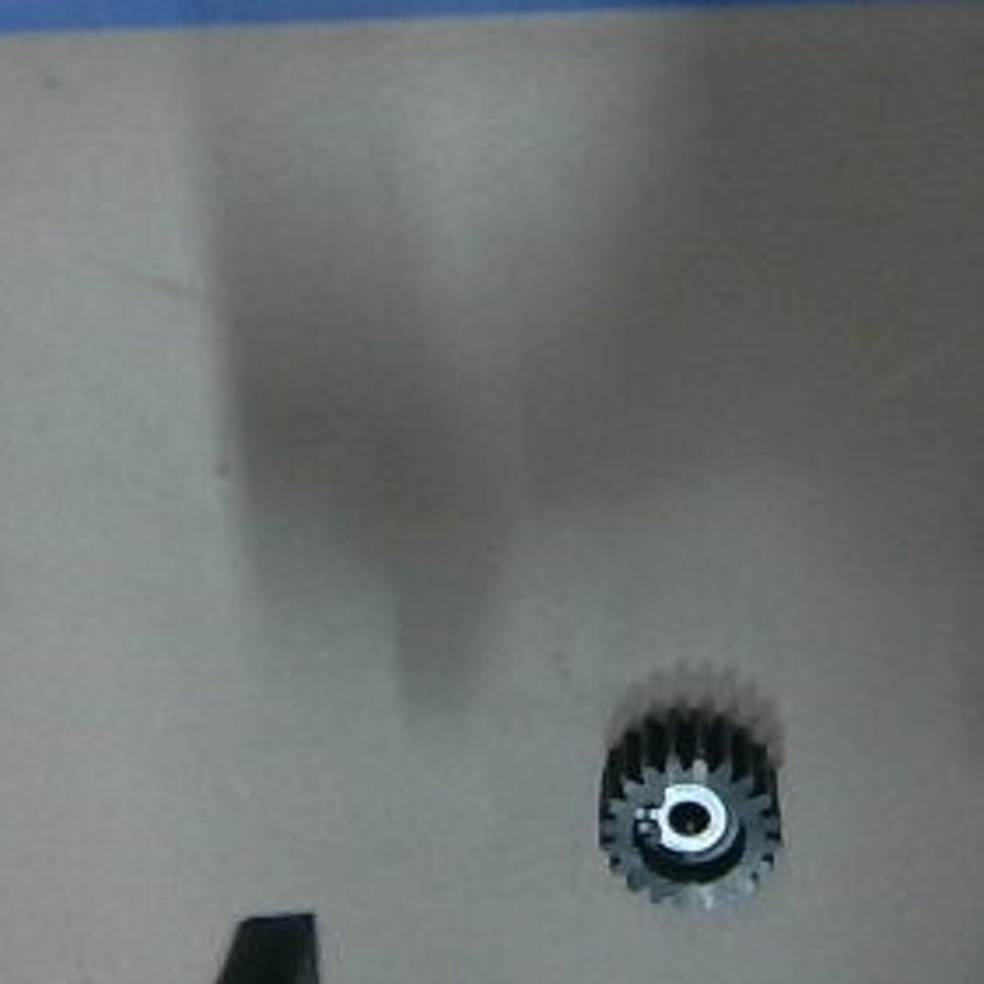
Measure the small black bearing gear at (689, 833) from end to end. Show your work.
Real size ~ 2.4 cm
Endpoints: (689, 709), (689, 905)
Size in the image = 905 - 709 = 196 px
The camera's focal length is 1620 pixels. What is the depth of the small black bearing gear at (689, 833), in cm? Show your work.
Distance from the camera = focal length * real size / size in the image = 1620 * 2.4 / 196 = 19.8 cm
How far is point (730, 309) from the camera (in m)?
0.182
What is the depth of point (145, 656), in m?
0.200
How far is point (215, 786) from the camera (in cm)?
20.5
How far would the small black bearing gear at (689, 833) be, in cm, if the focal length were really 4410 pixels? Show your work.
Distance from the camera = focal length * real size / size in the image = 4410 * 2.4 / 196 = 54.0 cm
